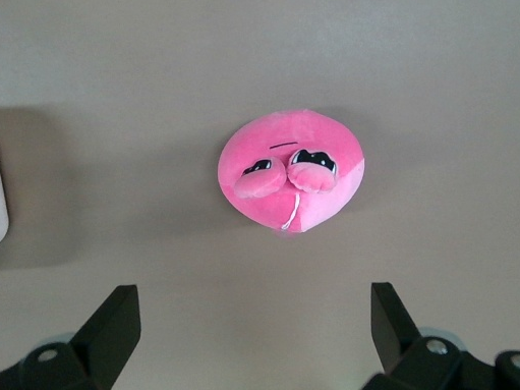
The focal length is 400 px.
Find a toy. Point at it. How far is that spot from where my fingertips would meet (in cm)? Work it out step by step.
Where the fingertips would meet: pixel (255, 290), depth ≈ 16.4 cm
Toy: pixel (291, 168), depth ≈ 41.9 cm
Ahead = object depth − fingertip depth = 41.9 − 16.4 = 25.5 cm
Right of the fingertips ≈ 2.2 cm
Down from the fingertips ≈ -3.7 cm
Straight-line distance = √(ahead² + right² + down²) = √(25.5² + 2.2² + (-3.7)²) = 25.9 cm
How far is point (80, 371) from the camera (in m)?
0.10
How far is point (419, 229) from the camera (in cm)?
60.3
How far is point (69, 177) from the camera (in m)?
0.61
